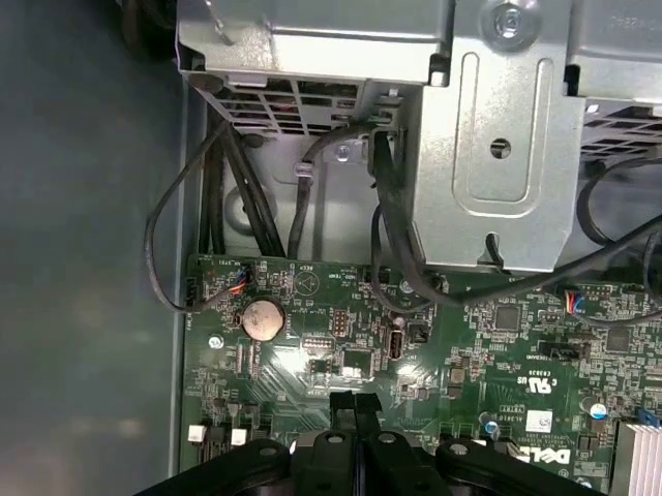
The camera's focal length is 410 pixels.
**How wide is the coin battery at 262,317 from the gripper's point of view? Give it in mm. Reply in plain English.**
The breadth of the coin battery at 262,317 is about 23 mm.

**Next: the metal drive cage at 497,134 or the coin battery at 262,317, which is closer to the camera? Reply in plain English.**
Looking at the metal drive cage at 497,134 and the coin battery at 262,317, what sits nearer the lens is the metal drive cage.

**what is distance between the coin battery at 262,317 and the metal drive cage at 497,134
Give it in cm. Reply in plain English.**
The metal drive cage at 497,134 lies at a distance from the coin battery at 262,317 of about 13.6 cm.

